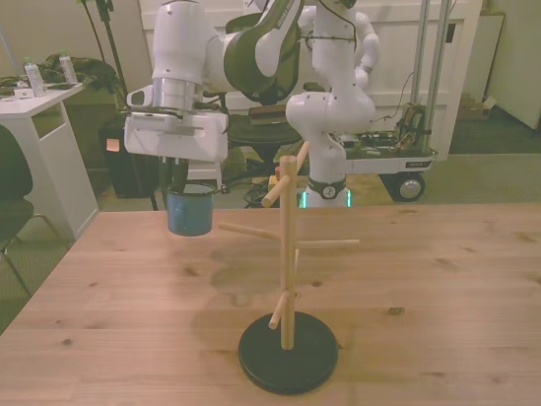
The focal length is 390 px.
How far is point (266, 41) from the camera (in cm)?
64.1
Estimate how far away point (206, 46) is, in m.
0.68
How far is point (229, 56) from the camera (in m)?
0.64
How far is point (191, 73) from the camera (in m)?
0.64
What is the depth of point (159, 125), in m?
0.68
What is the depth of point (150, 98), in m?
0.65
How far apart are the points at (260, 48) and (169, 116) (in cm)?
18.6
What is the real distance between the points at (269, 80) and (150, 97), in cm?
20.3
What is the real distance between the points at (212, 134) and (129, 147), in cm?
17.6
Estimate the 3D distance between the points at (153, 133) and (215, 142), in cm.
12.7
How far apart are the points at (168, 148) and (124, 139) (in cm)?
9.6
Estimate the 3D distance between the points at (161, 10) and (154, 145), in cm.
21.4
